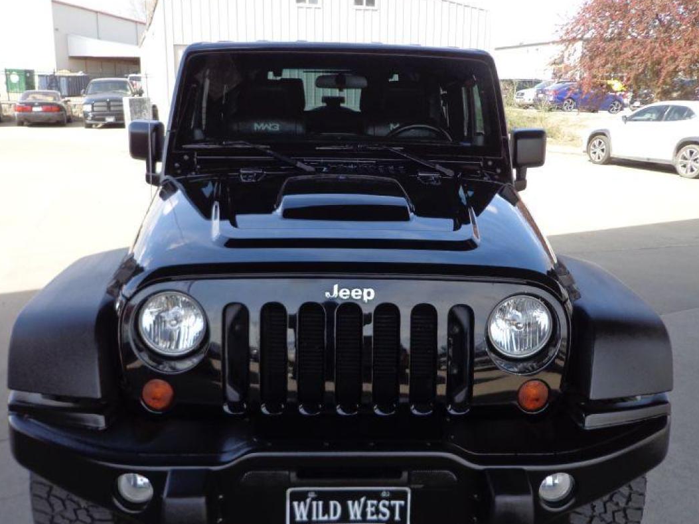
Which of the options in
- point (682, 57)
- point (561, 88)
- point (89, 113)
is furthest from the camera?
point (561, 88)

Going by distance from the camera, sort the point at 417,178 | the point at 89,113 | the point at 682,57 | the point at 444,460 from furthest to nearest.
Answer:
the point at 89,113, the point at 682,57, the point at 417,178, the point at 444,460

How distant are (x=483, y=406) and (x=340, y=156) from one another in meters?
1.40

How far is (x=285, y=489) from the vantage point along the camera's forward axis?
2074 millimetres

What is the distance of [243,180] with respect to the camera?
2.92 metres

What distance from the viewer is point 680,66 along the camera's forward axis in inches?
722

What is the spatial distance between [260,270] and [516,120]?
793 inches

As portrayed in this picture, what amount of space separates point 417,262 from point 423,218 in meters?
0.35

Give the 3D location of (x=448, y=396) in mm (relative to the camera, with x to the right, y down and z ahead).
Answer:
(294, 398, 2235)

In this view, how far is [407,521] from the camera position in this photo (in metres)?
2.11

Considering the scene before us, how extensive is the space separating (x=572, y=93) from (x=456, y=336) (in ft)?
85.3

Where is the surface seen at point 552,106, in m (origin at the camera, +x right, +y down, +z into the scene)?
(6.89, -5.28, 25.45)

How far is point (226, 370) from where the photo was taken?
2.18m

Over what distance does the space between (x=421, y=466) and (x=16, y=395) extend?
1210 millimetres

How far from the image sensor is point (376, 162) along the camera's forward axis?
318 centimetres

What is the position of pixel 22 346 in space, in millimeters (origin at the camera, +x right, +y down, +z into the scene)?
(-967, 251, 2247)

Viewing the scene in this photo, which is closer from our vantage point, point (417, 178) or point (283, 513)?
point (283, 513)

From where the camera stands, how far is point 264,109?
3.41 metres

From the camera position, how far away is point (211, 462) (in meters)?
2.04

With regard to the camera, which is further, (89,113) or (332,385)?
(89,113)

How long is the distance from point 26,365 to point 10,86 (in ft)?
143

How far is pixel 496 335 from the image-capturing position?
2.21 metres

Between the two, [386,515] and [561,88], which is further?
[561,88]
